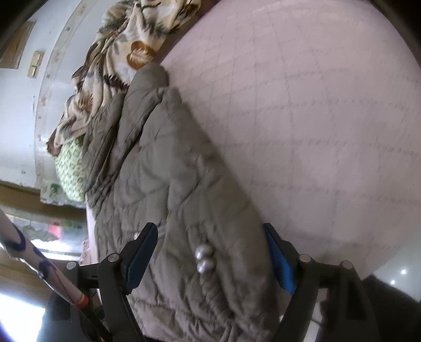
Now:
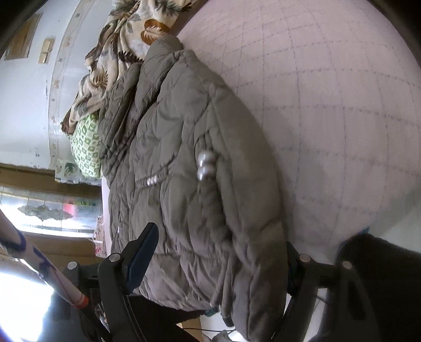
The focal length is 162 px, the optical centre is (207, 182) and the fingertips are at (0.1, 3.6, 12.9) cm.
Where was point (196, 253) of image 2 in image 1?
[196, 316]
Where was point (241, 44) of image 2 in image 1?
[231, 87]
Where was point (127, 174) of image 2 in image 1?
[112, 215]
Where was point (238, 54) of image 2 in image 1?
[227, 101]
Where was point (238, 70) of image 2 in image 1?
[226, 123]
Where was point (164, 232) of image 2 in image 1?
[154, 288]
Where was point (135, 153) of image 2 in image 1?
[119, 197]
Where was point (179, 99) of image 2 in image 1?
[163, 162]
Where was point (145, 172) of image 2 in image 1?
[132, 226]
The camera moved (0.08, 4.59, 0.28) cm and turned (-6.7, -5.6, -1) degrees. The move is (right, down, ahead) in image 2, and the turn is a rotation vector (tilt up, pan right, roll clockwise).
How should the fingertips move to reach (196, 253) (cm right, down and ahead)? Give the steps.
Match in image 1: (196, 316)
Lens distortion: too large to triangulate
Depth ≈ 11.8 cm
Right of the camera ≈ -0.9 cm
Down from the camera ≈ 5.6 cm
From the fingertips = (right, down, depth) − fingertips = (-0.9, 5.6, 11.8) − (0.1, 3.6, 12.9) = (-1.0, 2.0, -1.1) cm
Would the fingertips close on that exact spot? maybe
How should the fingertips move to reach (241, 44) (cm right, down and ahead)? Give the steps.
Match in image 1: (231, 87)
Lens distortion: too large to triangulate
Depth ≈ 14.4 cm
Right of the camera ≈ 4.3 cm
Down from the camera ≈ -17.1 cm
From the fingertips = (right, down, depth) − fingertips = (4.3, -17.1, 14.4) − (0.1, 3.6, 12.9) = (4.2, -20.7, 1.5) cm
Would the fingertips close on that exact spot? no
